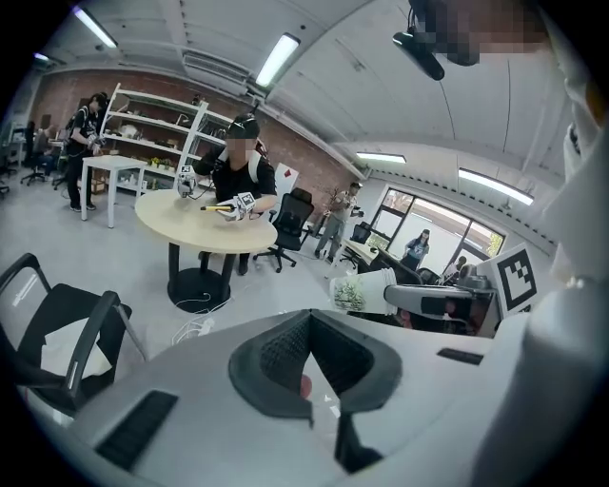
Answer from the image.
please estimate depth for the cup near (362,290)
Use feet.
0.7 ft.
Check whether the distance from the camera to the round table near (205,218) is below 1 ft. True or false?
False.
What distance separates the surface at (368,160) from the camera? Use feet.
12.7 ft.
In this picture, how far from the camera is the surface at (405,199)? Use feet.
12.6 ft.
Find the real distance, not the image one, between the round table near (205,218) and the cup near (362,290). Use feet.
3.0 ft.
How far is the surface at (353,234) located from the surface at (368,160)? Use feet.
7.9 ft.
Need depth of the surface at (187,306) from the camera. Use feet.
2.8 ft.
